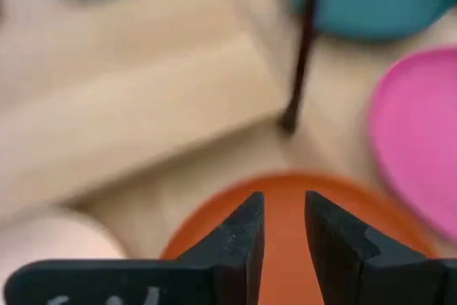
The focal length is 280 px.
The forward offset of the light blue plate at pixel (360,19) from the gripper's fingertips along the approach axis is 236 millimetres.
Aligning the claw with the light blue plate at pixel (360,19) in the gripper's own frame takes 97 millimetres to the right and 88 millimetres up.
